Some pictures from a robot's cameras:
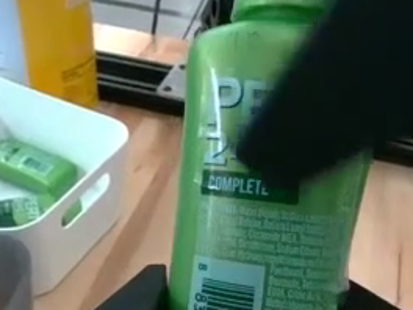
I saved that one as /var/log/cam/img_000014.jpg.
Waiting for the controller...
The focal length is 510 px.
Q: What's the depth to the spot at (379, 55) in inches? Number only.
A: 3.0
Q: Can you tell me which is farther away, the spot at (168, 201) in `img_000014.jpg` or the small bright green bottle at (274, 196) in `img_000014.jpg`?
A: spot at (168, 201) in `img_000014.jpg`
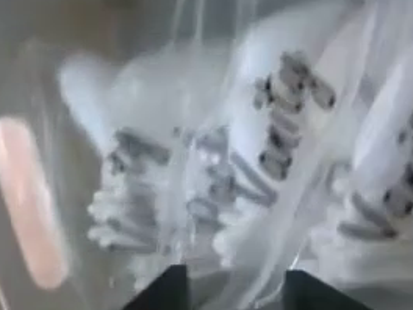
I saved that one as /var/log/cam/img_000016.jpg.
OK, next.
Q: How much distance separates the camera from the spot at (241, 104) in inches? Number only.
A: 6.3
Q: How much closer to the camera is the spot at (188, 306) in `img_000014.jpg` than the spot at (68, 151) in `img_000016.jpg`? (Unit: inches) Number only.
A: 4.0
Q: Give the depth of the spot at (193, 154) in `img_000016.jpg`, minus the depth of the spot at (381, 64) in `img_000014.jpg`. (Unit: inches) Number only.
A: 3.5
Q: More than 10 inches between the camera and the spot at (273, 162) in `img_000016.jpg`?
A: no
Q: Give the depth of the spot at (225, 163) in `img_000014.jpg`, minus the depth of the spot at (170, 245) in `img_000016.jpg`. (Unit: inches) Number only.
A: -3.5
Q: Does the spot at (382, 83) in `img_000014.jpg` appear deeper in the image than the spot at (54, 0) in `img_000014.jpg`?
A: no
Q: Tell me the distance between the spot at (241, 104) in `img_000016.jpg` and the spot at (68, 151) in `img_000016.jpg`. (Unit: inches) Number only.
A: 2.7
